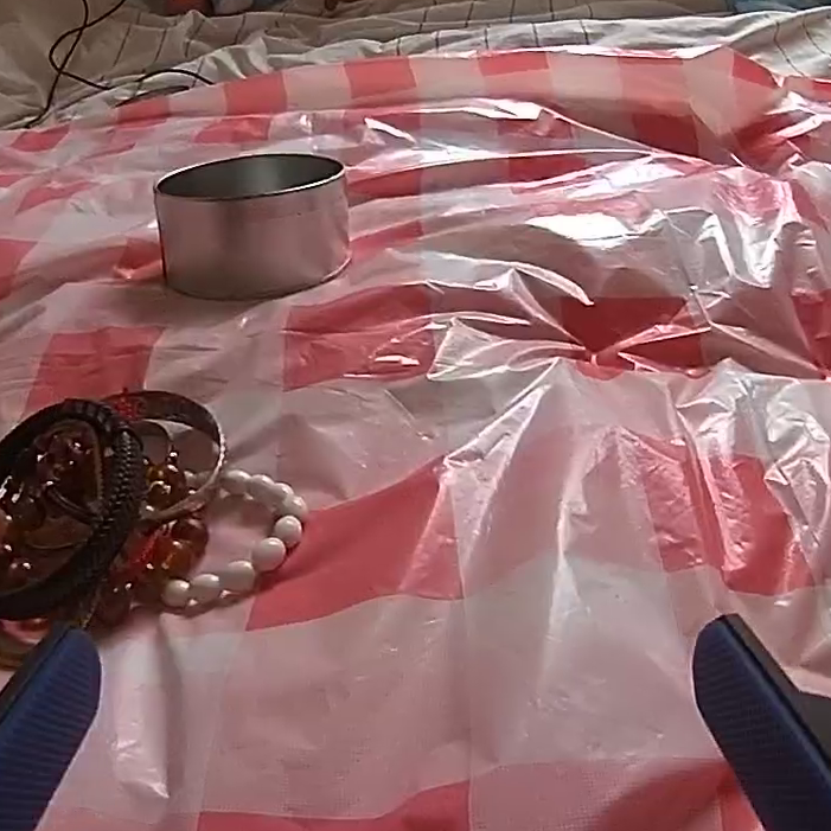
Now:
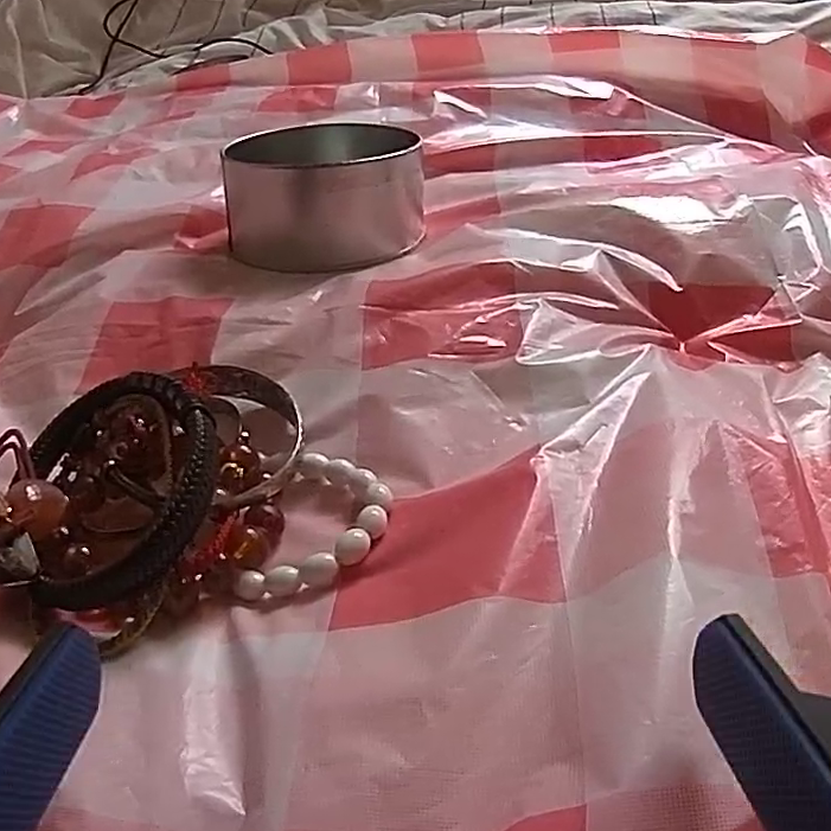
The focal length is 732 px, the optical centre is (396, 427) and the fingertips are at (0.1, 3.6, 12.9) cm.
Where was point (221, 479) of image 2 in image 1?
[149, 495]
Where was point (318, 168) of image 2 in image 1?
[244, 200]
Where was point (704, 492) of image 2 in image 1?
[598, 493]
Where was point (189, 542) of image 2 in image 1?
[118, 553]
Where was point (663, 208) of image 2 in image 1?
[577, 225]
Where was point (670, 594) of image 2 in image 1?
[557, 587]
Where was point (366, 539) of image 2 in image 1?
[281, 547]
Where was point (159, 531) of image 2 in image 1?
[90, 544]
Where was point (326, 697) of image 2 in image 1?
[241, 689]
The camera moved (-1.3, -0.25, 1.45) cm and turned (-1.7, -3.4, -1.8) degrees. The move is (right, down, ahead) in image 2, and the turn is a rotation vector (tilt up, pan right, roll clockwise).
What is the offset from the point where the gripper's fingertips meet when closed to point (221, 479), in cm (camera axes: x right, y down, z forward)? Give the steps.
Same point in image 1: (149, 495)
Lens distortion: too large to triangulate
Estimated depth ≈ 20.2 cm
Right of the camera = (x - centre x) · depth / focal length = (221 - 396) · 20.2 / 732 = -4.8 cm
Down from the camera = (y - centre y) · depth / focal length = (479 - 427) · 20.2 / 732 = 1.4 cm
From the fingertips = (right, down, depth) - fingertips = (-4.8, 1.4, 20.2) - (0.1, 3.6, 12.9) = (-4.9, -2.2, 7.3) cm
Between the fingers? no
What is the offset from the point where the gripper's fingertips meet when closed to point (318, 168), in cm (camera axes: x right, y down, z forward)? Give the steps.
Same point in image 1: (244, 200)
Lens distortion: too large to triangulate
Estimated depth ≈ 29.6 cm
Right of the camera ≈ -3.3 cm
Down from the camera ≈ -11.0 cm
From the fingertips = (right, down, depth) - fingertips = (-3.3, -11.0, 29.6) - (0.1, 3.6, 12.9) = (-3.4, -14.6, 16.7) cm
Between the fingers? no
